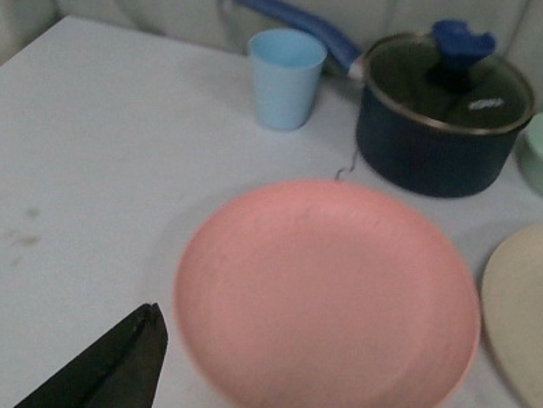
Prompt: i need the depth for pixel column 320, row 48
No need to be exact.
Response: The depth is 55 cm.

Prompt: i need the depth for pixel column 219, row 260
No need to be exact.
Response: The depth is 44 cm.

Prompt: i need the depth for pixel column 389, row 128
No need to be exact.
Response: The depth is 49 cm.

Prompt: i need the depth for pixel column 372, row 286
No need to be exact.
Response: The depth is 44 cm.

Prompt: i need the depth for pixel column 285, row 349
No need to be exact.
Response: The depth is 39 cm.

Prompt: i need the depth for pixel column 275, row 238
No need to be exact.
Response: The depth is 46 cm.

